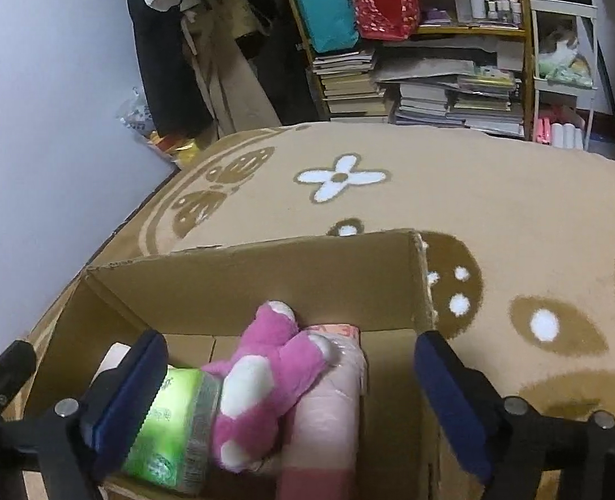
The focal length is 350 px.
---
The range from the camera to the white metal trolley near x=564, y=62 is 65 centimeters.
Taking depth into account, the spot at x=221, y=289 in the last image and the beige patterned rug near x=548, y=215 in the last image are 31 centimeters apart.
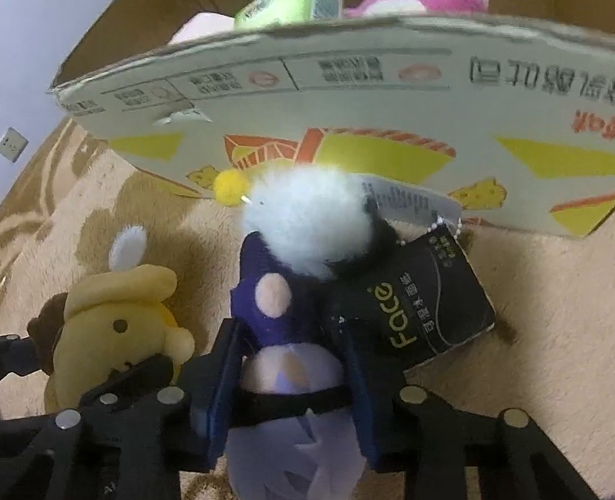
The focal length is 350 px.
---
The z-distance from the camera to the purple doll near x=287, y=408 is 9 centimeters.
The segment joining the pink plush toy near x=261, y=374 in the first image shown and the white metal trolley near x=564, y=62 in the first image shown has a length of 103 centimeters.
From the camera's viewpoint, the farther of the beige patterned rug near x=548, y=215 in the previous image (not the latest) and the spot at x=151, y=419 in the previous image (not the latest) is the beige patterned rug near x=548, y=215 in the previous image (not the latest).
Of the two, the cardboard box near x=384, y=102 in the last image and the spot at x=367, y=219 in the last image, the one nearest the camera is the cardboard box near x=384, y=102 in the last image.
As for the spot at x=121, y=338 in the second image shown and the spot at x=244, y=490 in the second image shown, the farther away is the spot at x=121, y=338 in the second image shown.
